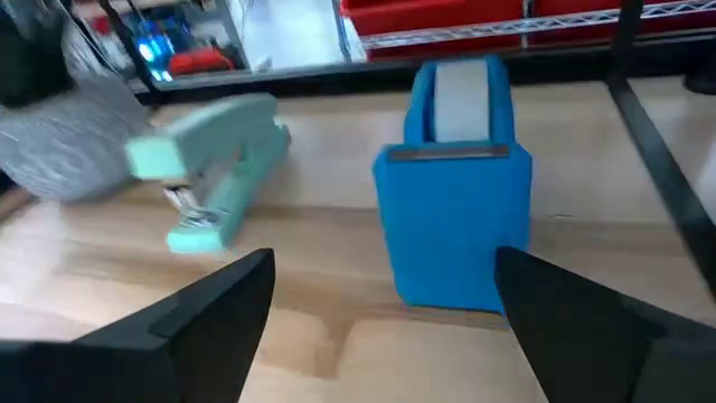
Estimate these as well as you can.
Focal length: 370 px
Rotating the image by a full turn, which half holds the mint-green stapler near x=213, y=155, right or left?
[A] left
[B] right

A

Should a rope on the mint-green stapler near x=213, y=155 be pulled leftwards to centre it in the frame?
[A] no
[B] yes

A

